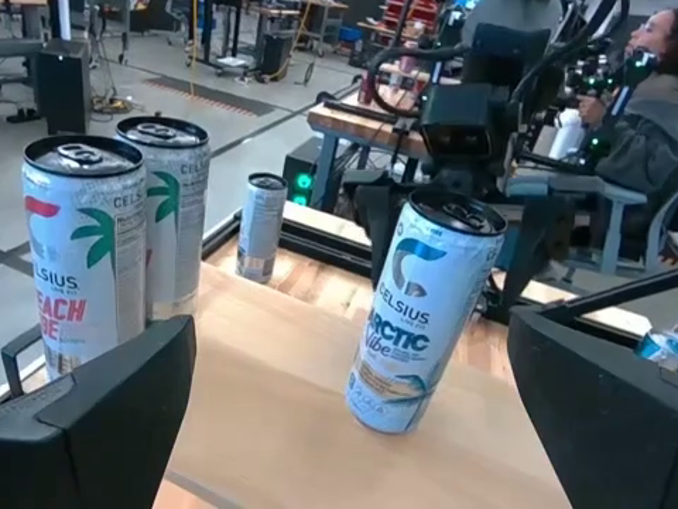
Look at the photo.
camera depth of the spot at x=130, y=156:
23cm.
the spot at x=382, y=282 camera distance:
27cm.
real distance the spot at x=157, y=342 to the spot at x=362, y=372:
23cm.
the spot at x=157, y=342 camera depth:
9cm.
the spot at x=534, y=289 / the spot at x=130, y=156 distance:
76cm.
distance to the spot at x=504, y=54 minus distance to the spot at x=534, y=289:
-50cm.
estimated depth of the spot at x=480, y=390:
37cm.
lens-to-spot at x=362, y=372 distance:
30cm.
